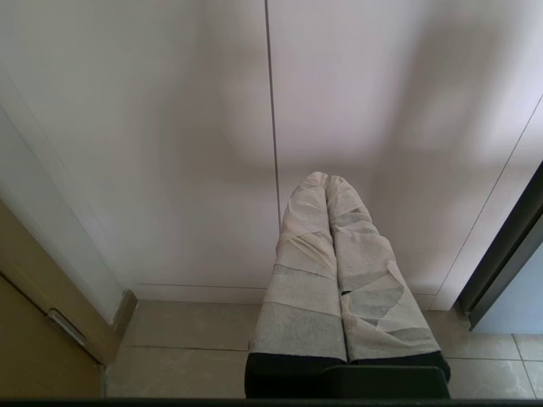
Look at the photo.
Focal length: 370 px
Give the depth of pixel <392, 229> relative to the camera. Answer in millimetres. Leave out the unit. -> 894
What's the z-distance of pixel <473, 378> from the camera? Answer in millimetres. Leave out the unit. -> 1035
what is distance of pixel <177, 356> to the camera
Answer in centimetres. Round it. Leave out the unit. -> 112
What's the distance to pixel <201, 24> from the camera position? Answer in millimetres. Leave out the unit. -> 574
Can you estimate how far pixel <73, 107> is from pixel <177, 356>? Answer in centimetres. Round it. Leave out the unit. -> 77
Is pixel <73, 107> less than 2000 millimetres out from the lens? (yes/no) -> yes
